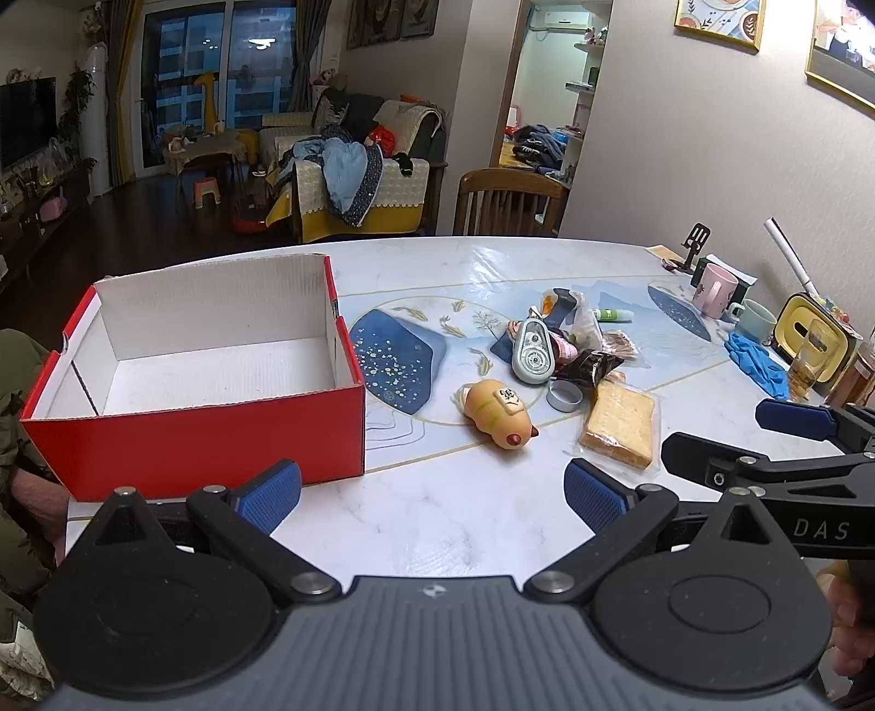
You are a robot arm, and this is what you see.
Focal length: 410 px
Q1. Which horizontal direction in the frame leads the red box seen at 197,443 to the green mug seen at 755,321?
A1. right

Q2. From what you can see, is the tan toy narrow enough to fit between fingers opened to 0.02 meters? Return a boolean.
A2. false

Q3. hey, quick one: if someone slid the wrapped bread slice over to the red box seen at 197,443, would it be getting closer to the camera or farther from it?
A3. closer

